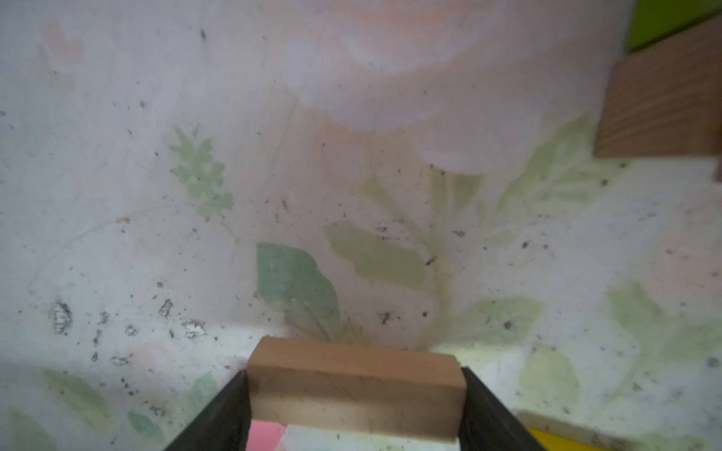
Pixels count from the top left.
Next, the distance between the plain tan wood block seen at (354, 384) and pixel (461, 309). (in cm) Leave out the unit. 5.5
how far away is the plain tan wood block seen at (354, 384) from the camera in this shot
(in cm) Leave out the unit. 8.8
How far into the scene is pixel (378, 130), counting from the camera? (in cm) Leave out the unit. 9.5
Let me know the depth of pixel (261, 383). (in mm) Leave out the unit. 89
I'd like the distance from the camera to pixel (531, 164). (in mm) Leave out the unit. 94
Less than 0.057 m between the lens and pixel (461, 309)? No.
